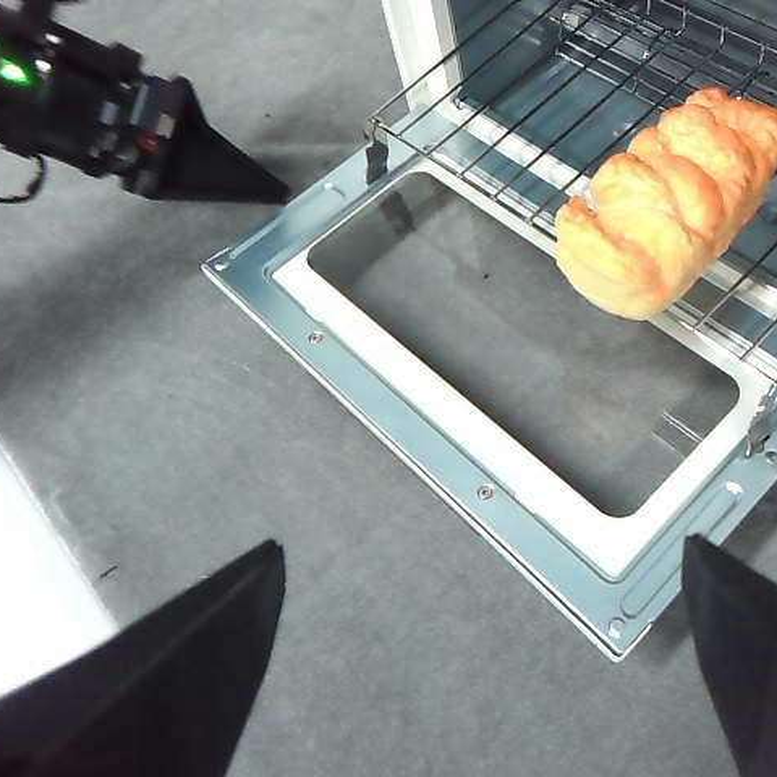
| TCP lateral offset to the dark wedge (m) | left by 0.152 |
